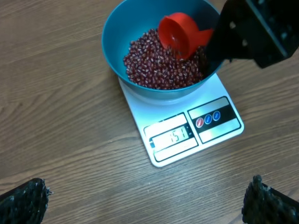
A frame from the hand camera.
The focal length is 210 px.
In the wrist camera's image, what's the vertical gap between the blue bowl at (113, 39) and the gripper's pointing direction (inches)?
up: 1.6 in

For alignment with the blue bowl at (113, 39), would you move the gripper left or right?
left

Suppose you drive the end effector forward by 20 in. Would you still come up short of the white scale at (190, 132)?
no

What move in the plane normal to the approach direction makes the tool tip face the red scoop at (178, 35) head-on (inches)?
right: 1.6 in / up: 1.8 in

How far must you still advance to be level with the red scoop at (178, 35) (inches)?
9.4 in

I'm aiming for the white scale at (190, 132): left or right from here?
right

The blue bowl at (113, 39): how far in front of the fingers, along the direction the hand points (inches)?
9.8 in

